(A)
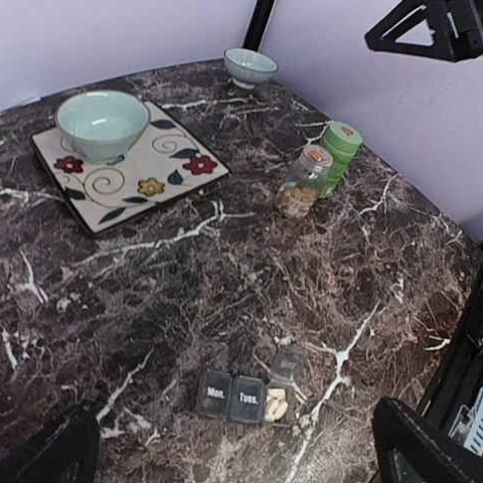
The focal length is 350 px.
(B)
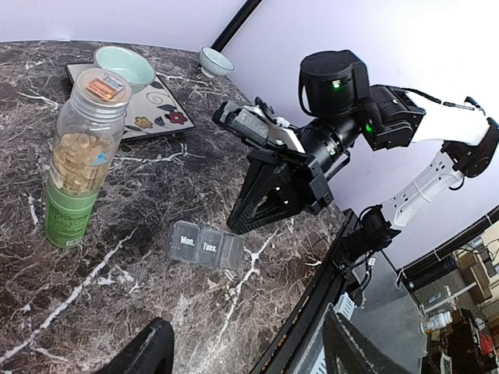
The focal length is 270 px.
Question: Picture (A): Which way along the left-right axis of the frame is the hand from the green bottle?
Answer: left

